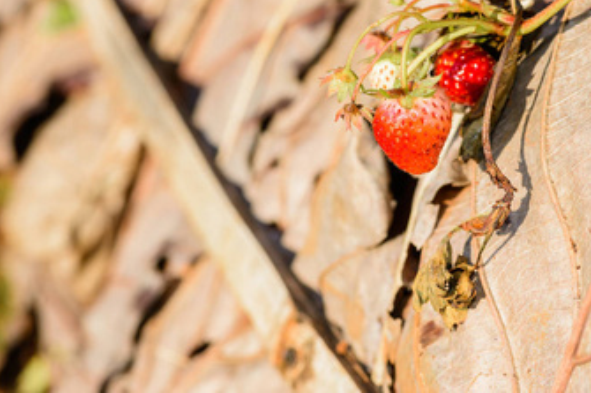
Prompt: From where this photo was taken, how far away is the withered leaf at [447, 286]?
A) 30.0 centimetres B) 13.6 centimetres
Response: A

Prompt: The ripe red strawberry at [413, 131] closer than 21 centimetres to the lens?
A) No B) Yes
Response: A

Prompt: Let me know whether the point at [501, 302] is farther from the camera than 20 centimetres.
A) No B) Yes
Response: B

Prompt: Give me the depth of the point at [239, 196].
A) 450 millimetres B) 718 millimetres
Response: A

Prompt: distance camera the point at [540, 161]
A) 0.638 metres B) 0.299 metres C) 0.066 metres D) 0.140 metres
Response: B

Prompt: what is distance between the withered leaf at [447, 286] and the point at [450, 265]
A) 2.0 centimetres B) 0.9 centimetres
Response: B

